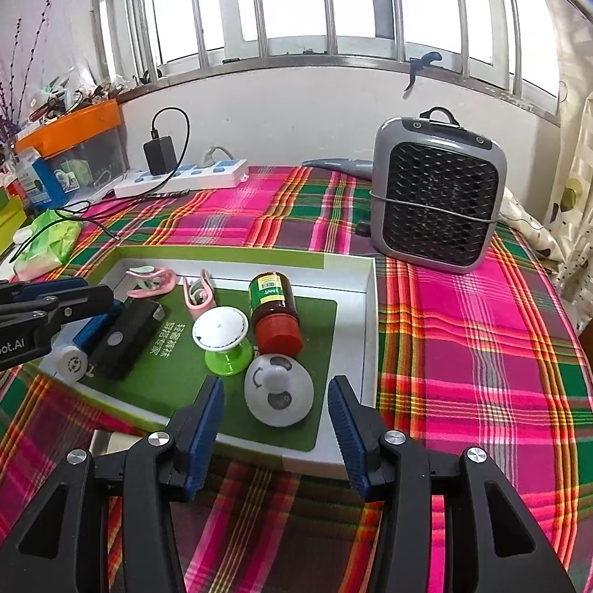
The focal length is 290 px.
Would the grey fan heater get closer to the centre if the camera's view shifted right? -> yes
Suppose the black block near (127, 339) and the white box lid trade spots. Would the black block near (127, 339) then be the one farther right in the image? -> yes
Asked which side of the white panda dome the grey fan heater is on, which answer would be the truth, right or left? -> right
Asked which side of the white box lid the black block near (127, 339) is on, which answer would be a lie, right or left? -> right
